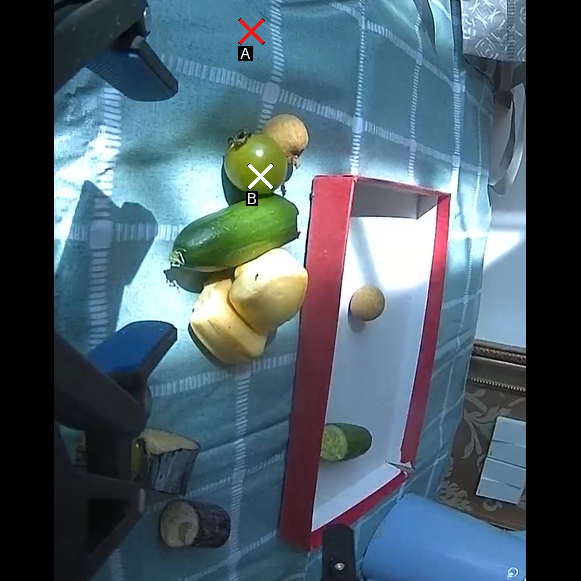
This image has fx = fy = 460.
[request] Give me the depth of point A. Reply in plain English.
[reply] Roughly 0.237 meters.
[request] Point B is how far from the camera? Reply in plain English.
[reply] That's 0.240 meters.
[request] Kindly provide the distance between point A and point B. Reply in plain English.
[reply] 0.090 meters
